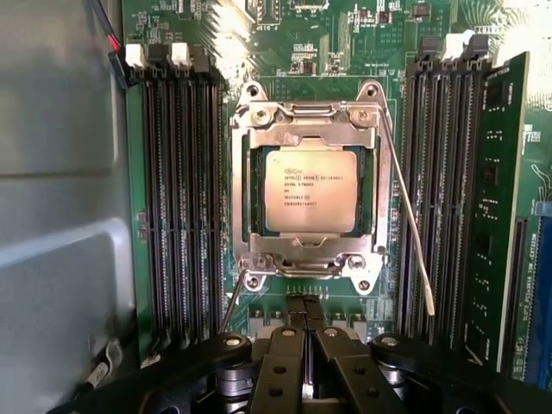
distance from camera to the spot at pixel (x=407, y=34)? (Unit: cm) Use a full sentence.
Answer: In camera coordinates, the spot at pixel (x=407, y=34) has a depth of 16cm.
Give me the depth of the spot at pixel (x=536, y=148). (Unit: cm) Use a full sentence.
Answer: The spot at pixel (x=536, y=148) has a depth from the camera of 16cm.
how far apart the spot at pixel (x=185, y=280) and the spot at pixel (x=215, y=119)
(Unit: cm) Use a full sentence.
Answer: The distance separating the spot at pixel (x=185, y=280) and the spot at pixel (x=215, y=119) is roughly 8cm.
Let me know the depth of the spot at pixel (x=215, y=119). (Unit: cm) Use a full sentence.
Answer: The camera is separated from the spot at pixel (x=215, y=119) by 16cm.
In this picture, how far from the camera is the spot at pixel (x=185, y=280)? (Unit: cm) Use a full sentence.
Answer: The z-distance from the camera to the spot at pixel (x=185, y=280) is 17cm.
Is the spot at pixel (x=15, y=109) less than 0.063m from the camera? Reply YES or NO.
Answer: NO
